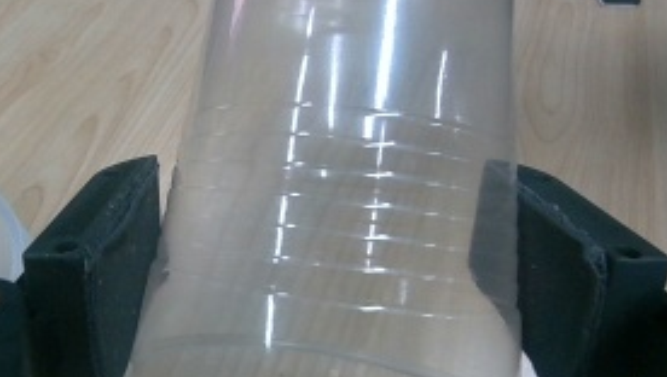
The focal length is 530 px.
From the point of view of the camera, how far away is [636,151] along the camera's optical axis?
0.264 meters

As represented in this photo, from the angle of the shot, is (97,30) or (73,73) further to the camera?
(97,30)

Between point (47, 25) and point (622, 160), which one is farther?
point (47, 25)

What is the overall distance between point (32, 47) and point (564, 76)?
12.25 inches

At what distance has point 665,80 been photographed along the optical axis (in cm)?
29.7

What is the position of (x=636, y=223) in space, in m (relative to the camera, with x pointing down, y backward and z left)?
(0.015, -0.238, -0.127)

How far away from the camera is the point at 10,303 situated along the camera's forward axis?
0.210 feet

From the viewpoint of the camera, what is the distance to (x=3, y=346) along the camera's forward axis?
56mm

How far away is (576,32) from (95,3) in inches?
11.92

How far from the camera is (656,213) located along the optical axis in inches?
9.53

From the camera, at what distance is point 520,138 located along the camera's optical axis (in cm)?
26.7

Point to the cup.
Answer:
[351, 131]

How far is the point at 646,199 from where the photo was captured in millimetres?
247

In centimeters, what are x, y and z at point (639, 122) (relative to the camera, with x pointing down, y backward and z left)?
(-3.3, -27.7, -14.9)

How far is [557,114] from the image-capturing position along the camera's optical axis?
27.8 centimetres

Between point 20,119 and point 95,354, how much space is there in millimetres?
249

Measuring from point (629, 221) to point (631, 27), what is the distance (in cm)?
14.7

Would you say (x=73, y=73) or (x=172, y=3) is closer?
(x=73, y=73)
